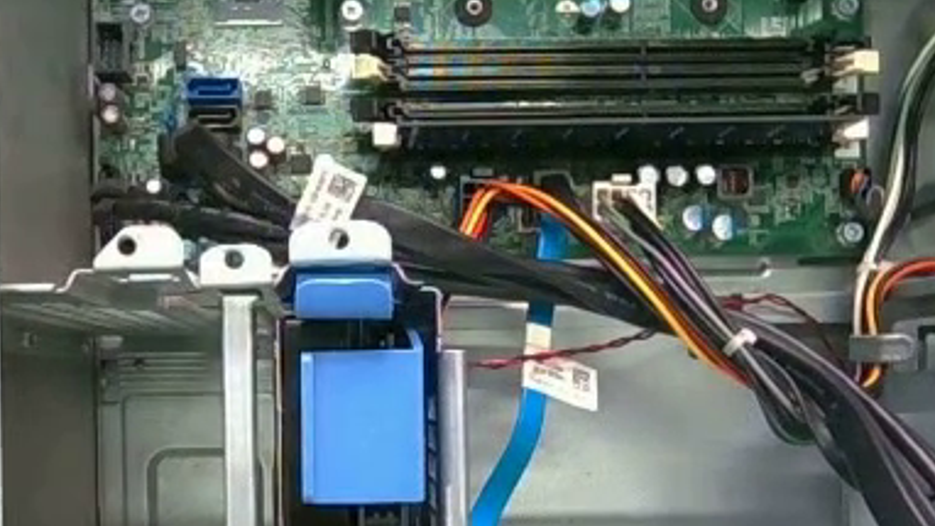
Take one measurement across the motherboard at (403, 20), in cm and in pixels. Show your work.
True size: about 24.4 cm
Opposite edges: (94, 20), (862, 20)
Apparent size = 862 - 94 = 768 px
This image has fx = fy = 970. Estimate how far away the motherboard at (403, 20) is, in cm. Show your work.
Depth = focal length * true size / apparent size = 970 * 24.4 / 768 = 30.8 cm
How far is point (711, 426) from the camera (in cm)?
32.7
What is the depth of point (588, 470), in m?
0.327
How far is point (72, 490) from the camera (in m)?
0.279
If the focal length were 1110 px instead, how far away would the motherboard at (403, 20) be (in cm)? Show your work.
Depth = focal length * true size / apparent size = 1110 * 24.4 / 768 = 35.3 cm
